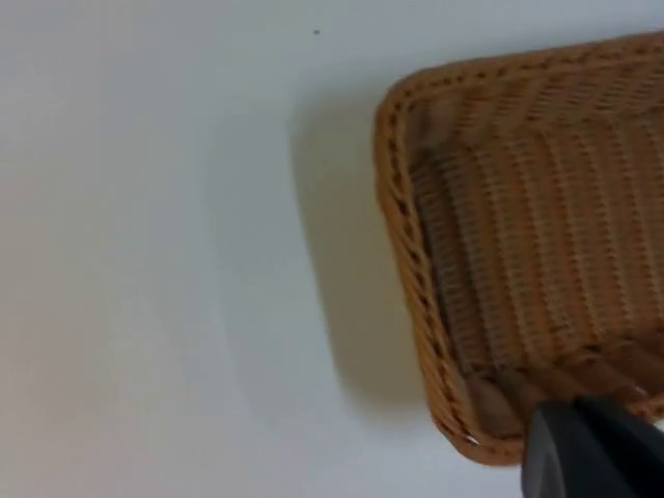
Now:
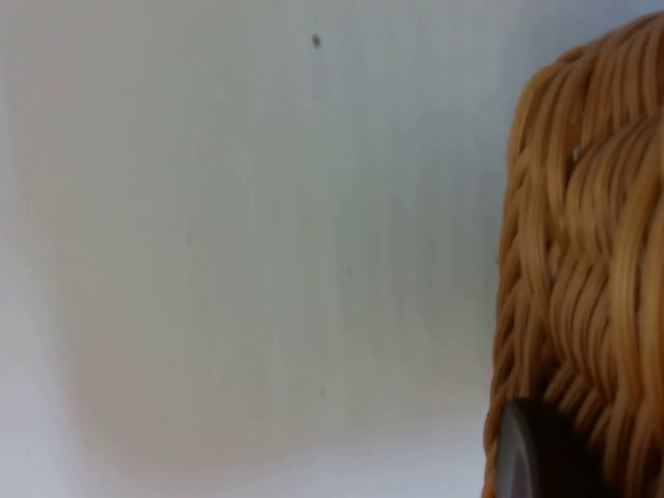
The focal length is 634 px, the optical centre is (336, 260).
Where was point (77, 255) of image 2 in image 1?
[223, 149]
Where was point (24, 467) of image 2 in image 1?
[212, 255]
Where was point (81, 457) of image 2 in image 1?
[239, 250]
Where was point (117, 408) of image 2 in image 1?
[253, 225]
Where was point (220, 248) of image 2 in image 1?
[293, 139]
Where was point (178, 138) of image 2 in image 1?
[264, 86]
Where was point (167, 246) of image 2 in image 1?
[266, 141]
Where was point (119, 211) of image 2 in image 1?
[240, 125]
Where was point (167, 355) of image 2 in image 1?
[274, 197]
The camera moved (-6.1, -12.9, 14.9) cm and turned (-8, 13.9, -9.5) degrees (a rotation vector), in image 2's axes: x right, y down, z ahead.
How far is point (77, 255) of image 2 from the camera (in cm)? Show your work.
In image 1: (223, 149)
Lens distortion: small
Without the rotation = (223, 149) rotated by (8, -13.9, 9.5) degrees = (77, 9)
Shift in y = 9 - 255 = -246 px
Pixels from centre = 9 - 260 = -251 px
Depth = (focal length × move down - pixels from centre × move ahead) / shift = (634 × (-12.9) - (-251) × 14.9) / (-246) = (-8178.6 - (-3739.9)) / (-246) = -4438.7 / (-246) = 18.0 cm
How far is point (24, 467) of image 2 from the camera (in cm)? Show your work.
In image 1: (212, 255)
Lens distortion: small
Without the rotation = (212, 255) rotated by (8, -13.9, 9.5) degrees = (49, 125)
Shift in y = 125 - 467 = -342 px
Pixels from centre = 125 - 260 = -135 px
Depth = (focal length × move down - pixels from centre × move ahead) / shift = (634 × (-12.9) - (-135) × 14.9) / (-342) = (-8178.6 - (-2011.5)) / (-342) = -6167.1 / (-342) = 18.0 cm
